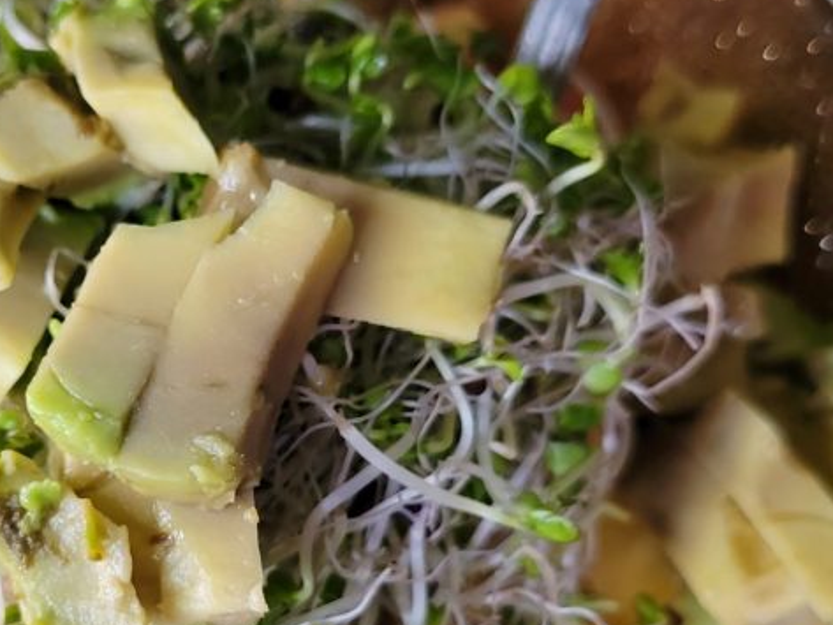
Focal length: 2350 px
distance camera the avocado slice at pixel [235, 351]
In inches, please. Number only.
9.8
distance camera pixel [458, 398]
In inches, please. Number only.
10.7
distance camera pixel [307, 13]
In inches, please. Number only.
11.7
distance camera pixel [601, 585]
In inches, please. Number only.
11.3
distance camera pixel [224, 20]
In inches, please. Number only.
11.3
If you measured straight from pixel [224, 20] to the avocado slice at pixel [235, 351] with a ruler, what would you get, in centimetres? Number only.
5.5
